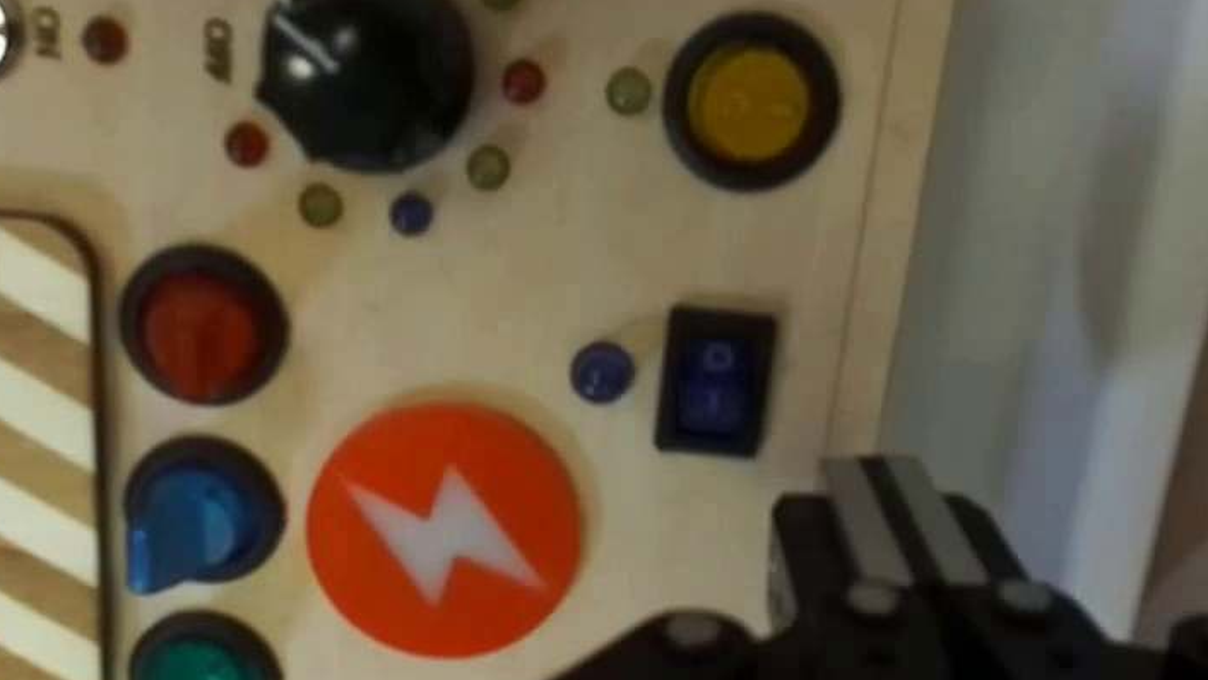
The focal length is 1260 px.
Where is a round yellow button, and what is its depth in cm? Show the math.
Pixel: (752, 88)
Opposite edges: (689, 96), (808, 111)
Size in the image = √((808 − 689)² + (111 − 96)²) = 120 px
Physical size ≈ 1.5 cm
Distance = focal length × physical size / size in the image = 1260 × 1.5 / 120 = 15.8 cm
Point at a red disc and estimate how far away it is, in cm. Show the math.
Pixel: (197, 316)
Opposite edges: (158, 281), (239, 385)
Size in the image = √((239 − 158)² + (385 − 281)²) = 132 px
Physical size ≈ 1.7 cm
Distance = focal length × physical size / size in the image = 1260 × 1.7 / 132 = 16.2 cm
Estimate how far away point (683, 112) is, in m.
0.163
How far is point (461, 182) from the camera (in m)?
0.166
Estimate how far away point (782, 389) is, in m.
0.177
